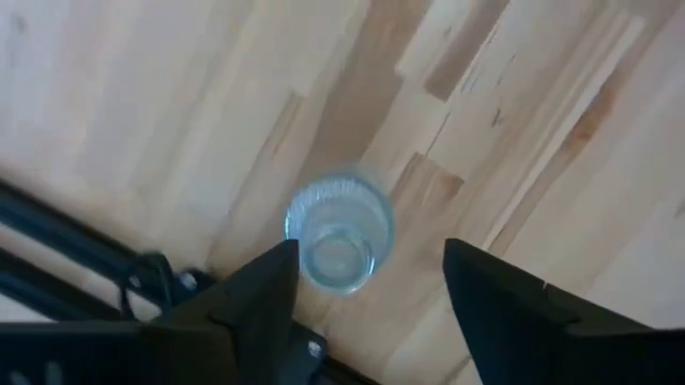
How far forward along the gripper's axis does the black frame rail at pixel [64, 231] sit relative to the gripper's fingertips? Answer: Around 14 cm
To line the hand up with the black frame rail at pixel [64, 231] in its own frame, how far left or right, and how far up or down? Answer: 22 cm left, 6 cm down
